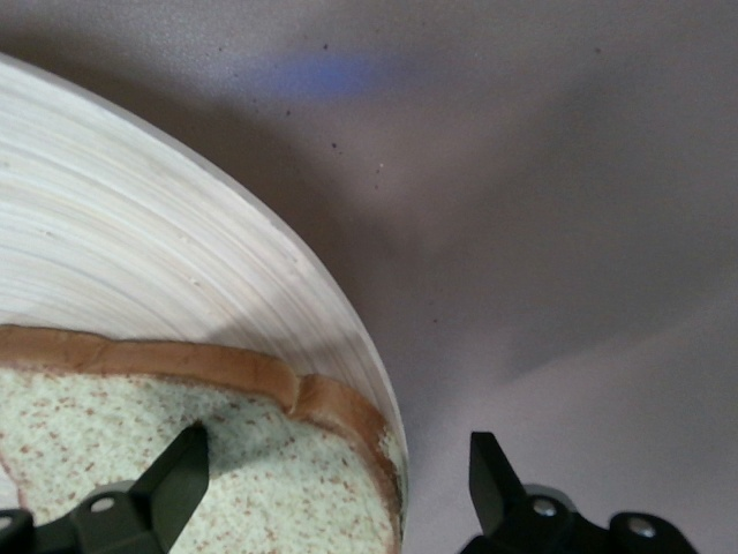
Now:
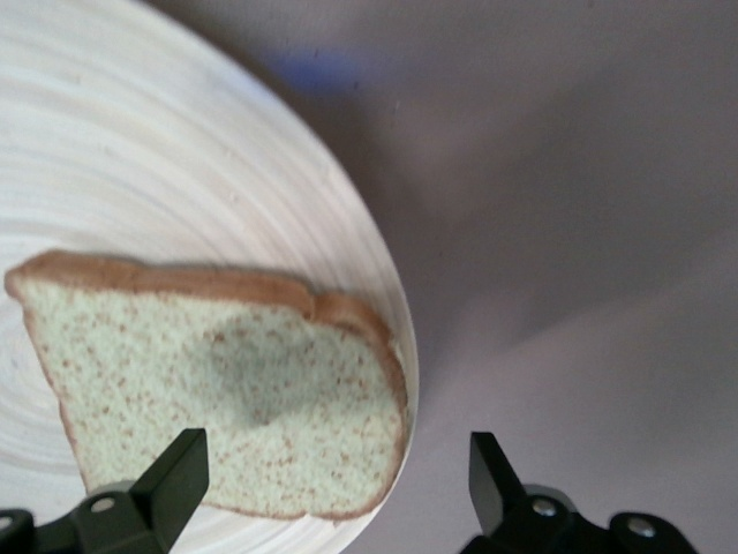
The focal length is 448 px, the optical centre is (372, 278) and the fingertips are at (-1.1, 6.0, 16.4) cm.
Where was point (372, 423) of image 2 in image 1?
[361, 526]
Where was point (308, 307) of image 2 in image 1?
[288, 398]
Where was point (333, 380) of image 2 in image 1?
[316, 478]
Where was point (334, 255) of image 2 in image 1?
[310, 343]
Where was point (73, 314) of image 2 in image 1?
[32, 399]
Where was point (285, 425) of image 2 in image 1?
[267, 516]
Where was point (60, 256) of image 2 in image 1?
[14, 333]
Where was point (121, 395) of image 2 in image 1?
[89, 480]
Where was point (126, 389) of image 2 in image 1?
[95, 474]
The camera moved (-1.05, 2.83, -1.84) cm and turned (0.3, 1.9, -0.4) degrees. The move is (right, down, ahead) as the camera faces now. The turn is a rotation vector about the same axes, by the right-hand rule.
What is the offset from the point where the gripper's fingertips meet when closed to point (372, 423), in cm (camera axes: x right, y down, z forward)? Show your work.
In image 1: (361, 526)
Lens distortion: small
With the camera's turn undone = (361, 526) rotated by (-0.3, -1.9, 0.4) degrees = (344, 529)
Shift in y = 529 - 423 = 106 px
Pixels from centre = 529 - 278 = 251 px
Depth = (focal length · move down - pixels from centre · move ahead) / shift = (448 · 2.83 - 251 · (-1.84)) / 106 = (1267.84 - (-461.84)) / 106 = 1729.68 / 106 = 16.3 cm
Right of the camera = (x - centre x) · depth / focal length = (372 - 372) · 16.3 / 448 = 0.0 cm
Down from the camera = (y - centre y) · depth / focal length = (423 - 278) · 16.3 / 448 = 5.3 cm
From the fingertips = (right, down, depth) - fingertips = (0.0, 5.3, 16.3) - (-1.1, 6.0, 16.4) = (1.1, -0.7, -0.1) cm
Is that point where the fingertips would close? yes
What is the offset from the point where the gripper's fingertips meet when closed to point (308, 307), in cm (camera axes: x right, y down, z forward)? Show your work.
In image 1: (288, 398)
Lens distortion: small
With the camera's turn undone = (288, 398) rotated by (-0.3, -1.9, 0.4) degrees = (272, 401)
Shift in y = 401 - 307 = 94 px
Pixels from centre = 401 - 278 = 123 px
Depth = (focal length · move down - pixels from centre · move ahead) / shift = (448 · 2.83 - 123 · (-1.84)) / 94 = (1267.84 - (-226.32)) / 94 = 1494.16 / 94 = 15.9 cm
Right of the camera = (x - centre x) · depth / focal length = (308 - 372) · 15.9 / 448 = -2.3 cm
Down from the camera = (y - centre y) · depth / focal length = (307 - 278) · 15.9 / 448 = 1.0 cm
From the fingertips = (right, down, depth) - fingertips = (-2.3, 1.0, 15.9) - (-1.1, 6.0, 16.4) = (-1.2, -5.0, -0.5) cm
Is that point where the fingertips would close? no
